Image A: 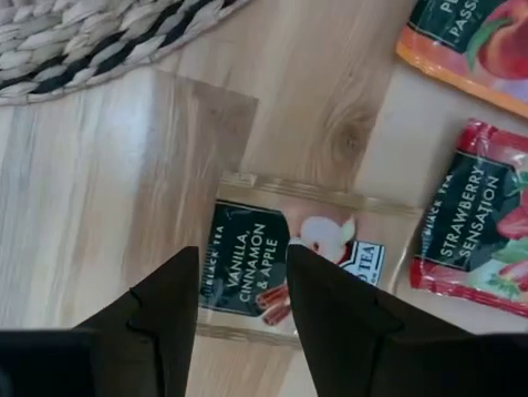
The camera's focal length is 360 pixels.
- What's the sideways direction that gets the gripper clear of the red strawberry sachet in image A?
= left
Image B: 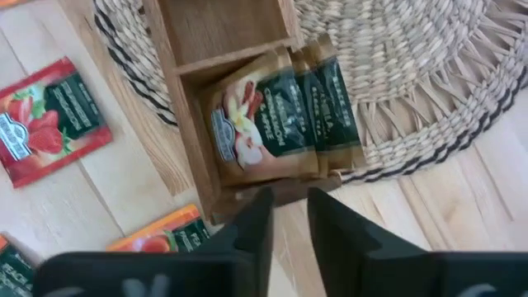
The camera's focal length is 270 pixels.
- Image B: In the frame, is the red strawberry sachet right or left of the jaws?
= left
